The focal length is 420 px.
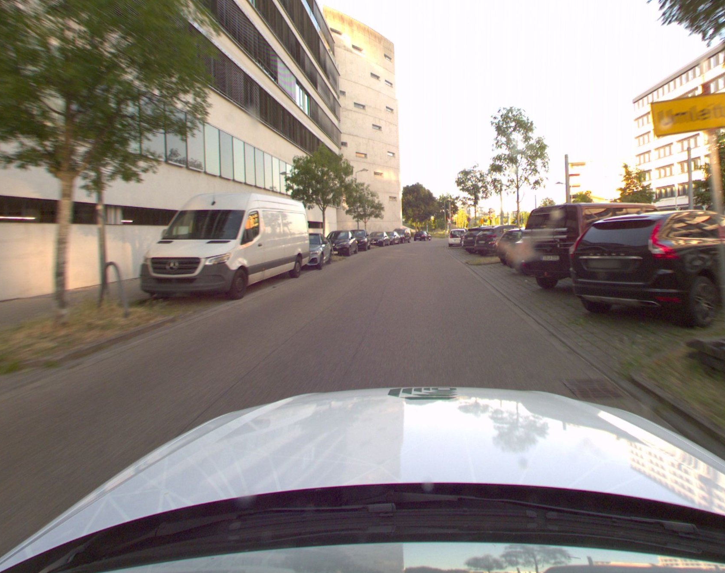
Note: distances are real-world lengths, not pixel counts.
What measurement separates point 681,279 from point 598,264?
107cm

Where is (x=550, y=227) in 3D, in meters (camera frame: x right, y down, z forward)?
(4.11, -1.25, 8.59)

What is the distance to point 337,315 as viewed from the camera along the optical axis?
7.70 metres

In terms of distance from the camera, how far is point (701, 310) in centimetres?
542

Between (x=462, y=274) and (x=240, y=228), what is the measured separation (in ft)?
23.4

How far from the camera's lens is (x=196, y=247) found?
30.7 feet

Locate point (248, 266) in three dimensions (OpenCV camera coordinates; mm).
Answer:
(-2633, -508, 10370)

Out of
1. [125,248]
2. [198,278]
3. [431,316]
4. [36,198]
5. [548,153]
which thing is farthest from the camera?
[548,153]

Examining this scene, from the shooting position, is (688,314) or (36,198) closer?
(688,314)

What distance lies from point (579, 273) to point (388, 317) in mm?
3263

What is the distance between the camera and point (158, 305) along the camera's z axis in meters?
9.24

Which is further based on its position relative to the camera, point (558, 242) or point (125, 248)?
point (125, 248)

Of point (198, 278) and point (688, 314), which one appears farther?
point (198, 278)

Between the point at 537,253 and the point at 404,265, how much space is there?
8958 millimetres

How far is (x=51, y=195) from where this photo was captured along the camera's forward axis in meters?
11.5

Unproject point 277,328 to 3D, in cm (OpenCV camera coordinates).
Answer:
(-128, 61, 691)

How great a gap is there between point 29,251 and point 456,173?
28.5 meters

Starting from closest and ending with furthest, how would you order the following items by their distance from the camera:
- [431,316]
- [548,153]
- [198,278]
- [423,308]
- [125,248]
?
[431,316] → [423,308] → [198,278] → [125,248] → [548,153]

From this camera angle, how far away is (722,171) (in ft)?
88.5

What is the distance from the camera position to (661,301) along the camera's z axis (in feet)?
17.5

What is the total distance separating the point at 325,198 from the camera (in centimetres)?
2171

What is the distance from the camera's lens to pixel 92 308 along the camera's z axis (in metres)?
7.95

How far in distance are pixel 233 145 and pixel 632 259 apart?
64.8 feet
